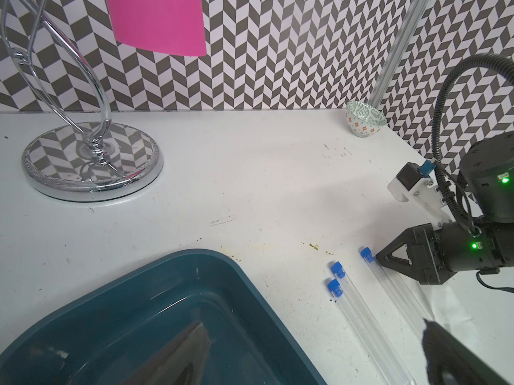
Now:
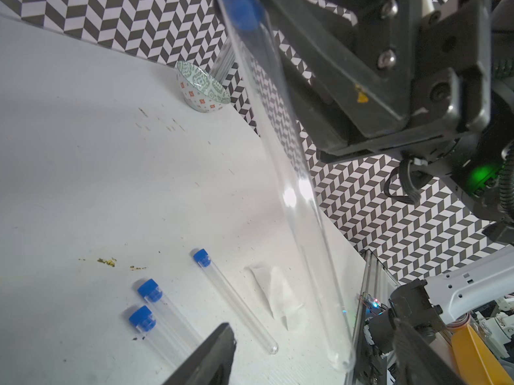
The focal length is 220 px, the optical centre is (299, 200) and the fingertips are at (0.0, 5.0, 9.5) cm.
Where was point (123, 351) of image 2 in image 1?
[324, 306]
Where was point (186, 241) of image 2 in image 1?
[357, 239]
